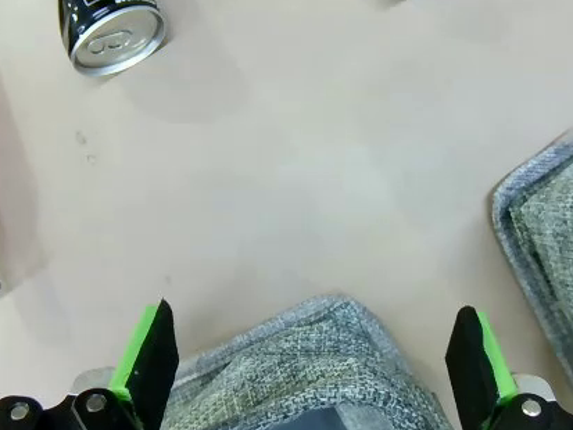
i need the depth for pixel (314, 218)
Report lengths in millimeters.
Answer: about 244 millimeters
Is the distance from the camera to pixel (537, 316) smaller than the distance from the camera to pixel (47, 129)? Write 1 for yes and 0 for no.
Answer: 1
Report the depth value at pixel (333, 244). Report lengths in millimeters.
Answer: about 242 millimeters
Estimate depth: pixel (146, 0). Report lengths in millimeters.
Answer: about 224 millimeters
